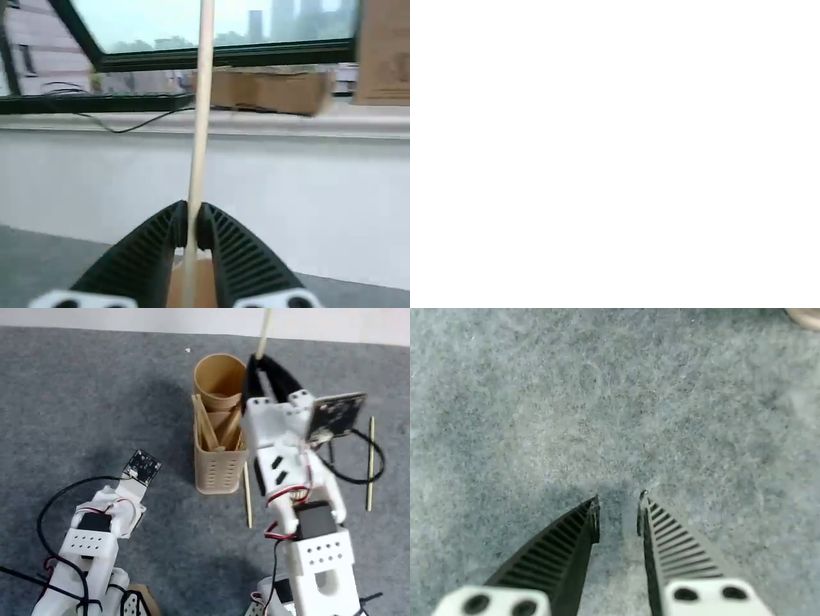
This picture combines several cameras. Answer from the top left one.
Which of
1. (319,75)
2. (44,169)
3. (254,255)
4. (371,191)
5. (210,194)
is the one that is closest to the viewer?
(254,255)

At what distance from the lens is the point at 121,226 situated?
1.798 feet

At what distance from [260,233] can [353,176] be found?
168 millimetres

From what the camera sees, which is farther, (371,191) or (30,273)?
(30,273)

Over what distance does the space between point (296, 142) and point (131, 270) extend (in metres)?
0.360

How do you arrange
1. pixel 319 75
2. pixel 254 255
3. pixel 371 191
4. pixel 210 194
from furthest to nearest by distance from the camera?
pixel 210 194 → pixel 371 191 → pixel 319 75 → pixel 254 255

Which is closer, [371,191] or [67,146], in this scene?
[371,191]

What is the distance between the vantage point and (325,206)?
42.5 cm

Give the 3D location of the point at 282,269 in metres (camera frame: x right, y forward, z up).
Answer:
(0.021, 0.087, -0.035)

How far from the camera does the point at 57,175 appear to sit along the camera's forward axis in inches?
21.84

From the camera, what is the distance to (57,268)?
498mm

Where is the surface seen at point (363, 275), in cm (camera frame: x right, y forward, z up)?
(22.7, 43.6, -18.3)

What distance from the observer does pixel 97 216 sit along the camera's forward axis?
0.558 meters

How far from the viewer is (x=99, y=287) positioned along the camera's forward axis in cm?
7.8

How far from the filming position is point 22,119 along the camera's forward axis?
497 mm

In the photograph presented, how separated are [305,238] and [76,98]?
42.3cm

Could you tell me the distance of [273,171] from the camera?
1.423 ft

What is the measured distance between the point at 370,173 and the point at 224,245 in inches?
14.26

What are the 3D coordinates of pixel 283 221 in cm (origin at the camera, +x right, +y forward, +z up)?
(11.1, 45.2, -10.5)

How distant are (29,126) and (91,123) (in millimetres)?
124

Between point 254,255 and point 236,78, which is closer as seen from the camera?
point 254,255

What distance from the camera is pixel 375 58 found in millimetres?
388

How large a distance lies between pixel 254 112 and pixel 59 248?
17.61 inches
